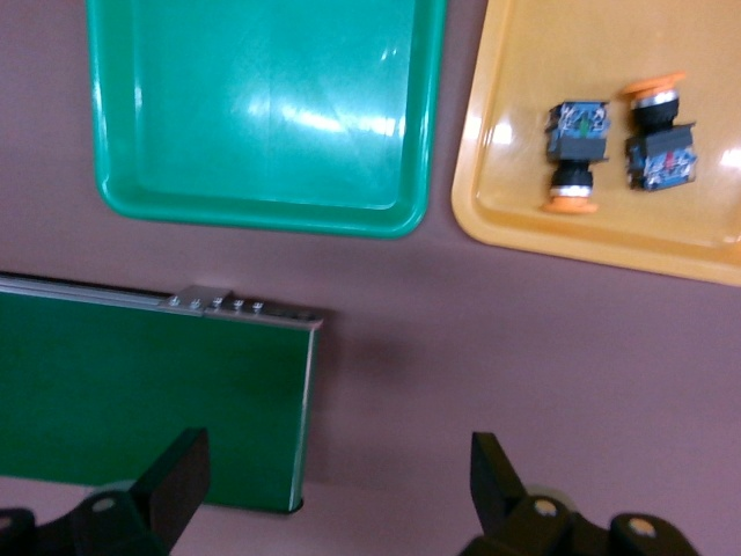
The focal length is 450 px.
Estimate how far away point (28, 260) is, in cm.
37.8
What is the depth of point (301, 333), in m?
0.313
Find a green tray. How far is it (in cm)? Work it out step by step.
Position in the image: (281, 115)
Edge pixels: (94, 118), (434, 118)
Size in the image = 434 - 94 = 340 px
True size: about 25.2 cm
Depth = focal length * true size / size in the image = 450 * 25.2 / 340 = 33.4 cm
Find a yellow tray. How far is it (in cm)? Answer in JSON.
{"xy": [549, 52], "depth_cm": 33.1}
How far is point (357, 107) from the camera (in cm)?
34.4
